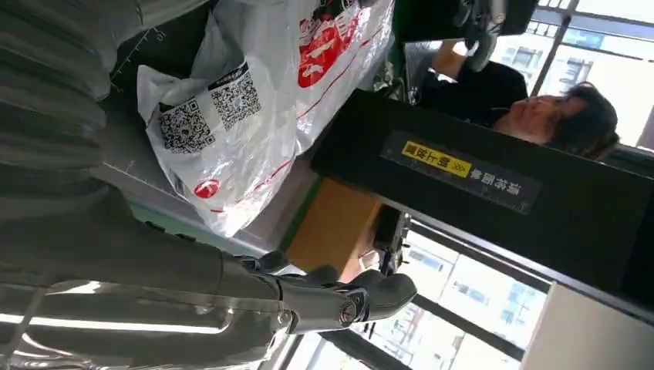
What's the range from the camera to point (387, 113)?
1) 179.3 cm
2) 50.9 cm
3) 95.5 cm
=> 2
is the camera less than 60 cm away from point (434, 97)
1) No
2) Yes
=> 1
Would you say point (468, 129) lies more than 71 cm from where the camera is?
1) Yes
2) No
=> 2
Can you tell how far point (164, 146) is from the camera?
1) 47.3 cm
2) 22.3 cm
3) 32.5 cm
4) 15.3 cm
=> 2
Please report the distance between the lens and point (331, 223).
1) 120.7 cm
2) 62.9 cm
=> 2
